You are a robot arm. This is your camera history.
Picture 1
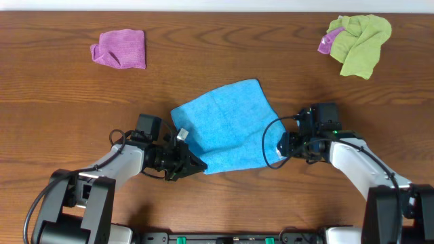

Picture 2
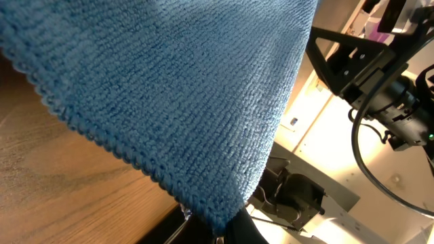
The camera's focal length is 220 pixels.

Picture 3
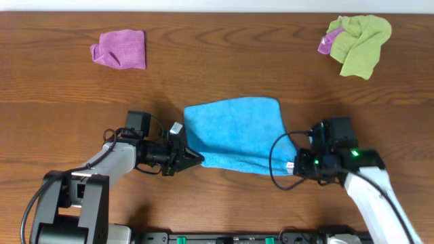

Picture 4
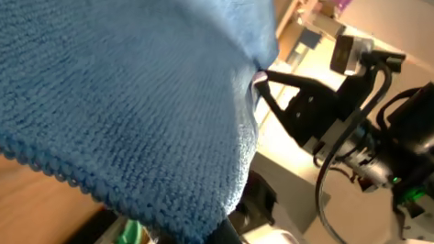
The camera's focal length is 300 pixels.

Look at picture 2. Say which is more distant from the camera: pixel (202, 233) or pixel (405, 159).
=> pixel (405, 159)
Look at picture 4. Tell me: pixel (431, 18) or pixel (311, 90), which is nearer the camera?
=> pixel (311, 90)
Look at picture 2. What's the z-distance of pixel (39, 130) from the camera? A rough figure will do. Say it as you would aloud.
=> seventy-three millimetres
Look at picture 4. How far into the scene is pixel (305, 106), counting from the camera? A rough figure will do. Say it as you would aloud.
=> three hundred twenty-three millimetres
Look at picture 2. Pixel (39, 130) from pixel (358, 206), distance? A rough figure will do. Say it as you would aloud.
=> three thousand seven hundred ninety-five millimetres
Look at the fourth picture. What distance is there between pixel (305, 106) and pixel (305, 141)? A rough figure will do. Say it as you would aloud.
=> thirty-eight millimetres
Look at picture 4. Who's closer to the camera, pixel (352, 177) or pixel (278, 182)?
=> pixel (352, 177)
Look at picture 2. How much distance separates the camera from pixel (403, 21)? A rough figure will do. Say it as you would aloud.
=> two hundred thirty-nine millimetres
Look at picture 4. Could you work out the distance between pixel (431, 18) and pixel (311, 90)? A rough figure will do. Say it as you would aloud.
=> three thousand one hundred fifty-eight millimetres
